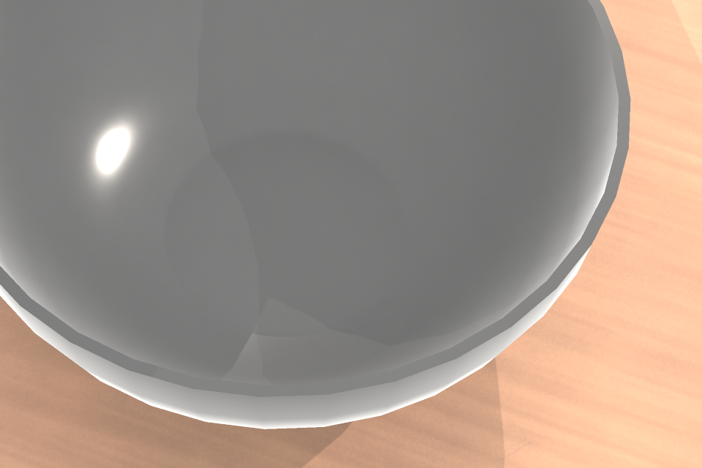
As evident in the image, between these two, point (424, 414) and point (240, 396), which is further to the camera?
point (424, 414)

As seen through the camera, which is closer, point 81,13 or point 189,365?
point 189,365

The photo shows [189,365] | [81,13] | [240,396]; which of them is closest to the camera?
[240,396]

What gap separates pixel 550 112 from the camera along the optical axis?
1.447 feet

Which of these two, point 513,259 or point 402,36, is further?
point 402,36

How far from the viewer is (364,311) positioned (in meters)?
0.445

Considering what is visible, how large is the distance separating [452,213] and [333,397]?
0.379ft

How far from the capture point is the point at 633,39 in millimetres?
505

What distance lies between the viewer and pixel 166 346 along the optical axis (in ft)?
1.411

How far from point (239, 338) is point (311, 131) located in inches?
2.90

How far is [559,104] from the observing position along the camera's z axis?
0.438 meters

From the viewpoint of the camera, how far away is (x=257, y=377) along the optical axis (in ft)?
1.402

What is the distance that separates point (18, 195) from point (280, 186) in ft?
0.258

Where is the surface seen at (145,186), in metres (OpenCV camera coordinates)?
(-0.060, -0.014, 0.463)

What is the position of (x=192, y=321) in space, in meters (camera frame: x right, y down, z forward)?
(-0.044, 0.024, 0.441)

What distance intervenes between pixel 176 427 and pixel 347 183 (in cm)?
9.0

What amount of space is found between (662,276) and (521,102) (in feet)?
0.214

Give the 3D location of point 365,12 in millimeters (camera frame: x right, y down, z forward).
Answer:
(4, -66, 475)

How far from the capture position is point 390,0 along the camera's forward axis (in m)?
0.472

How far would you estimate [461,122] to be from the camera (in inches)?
18.34

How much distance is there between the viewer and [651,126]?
487 mm

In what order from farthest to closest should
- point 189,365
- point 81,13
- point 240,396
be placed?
point 81,13 > point 189,365 > point 240,396
